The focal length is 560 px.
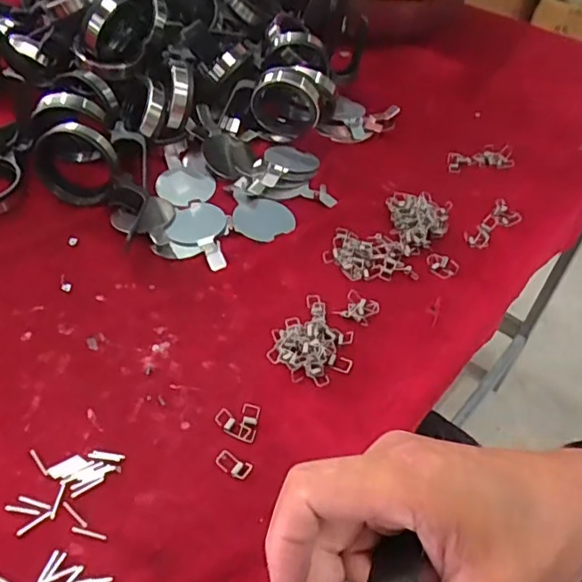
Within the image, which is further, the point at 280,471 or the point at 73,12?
the point at 73,12

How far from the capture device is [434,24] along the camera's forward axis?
74.5cm

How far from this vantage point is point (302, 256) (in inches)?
18.68

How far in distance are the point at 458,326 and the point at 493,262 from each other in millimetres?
85

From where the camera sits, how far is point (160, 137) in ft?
1.810

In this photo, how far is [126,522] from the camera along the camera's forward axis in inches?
12.75

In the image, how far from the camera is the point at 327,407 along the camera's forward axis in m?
0.380

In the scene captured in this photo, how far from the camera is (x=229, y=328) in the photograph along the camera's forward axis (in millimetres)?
422

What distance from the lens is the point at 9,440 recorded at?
0.352m

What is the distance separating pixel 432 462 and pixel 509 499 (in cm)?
3.1

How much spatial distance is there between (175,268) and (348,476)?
28.3 cm

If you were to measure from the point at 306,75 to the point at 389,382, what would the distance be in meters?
0.318

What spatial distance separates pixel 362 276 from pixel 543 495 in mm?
262

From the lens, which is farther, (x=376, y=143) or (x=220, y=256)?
(x=376, y=143)

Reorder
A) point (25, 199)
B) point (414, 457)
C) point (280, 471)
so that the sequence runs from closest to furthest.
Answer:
point (414, 457), point (280, 471), point (25, 199)

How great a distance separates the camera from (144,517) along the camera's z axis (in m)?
0.327

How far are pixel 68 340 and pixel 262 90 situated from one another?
1.060 feet

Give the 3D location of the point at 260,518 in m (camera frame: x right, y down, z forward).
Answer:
(-0.018, 0.131, 0.327)

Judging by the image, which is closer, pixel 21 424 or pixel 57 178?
pixel 21 424

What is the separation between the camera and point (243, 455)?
353mm

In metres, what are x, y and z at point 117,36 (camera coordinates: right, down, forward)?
(-0.181, -0.265, 0.571)

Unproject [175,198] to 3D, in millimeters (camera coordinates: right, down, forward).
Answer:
(-131, -105, 628)

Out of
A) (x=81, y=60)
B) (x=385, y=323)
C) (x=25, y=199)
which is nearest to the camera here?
(x=385, y=323)
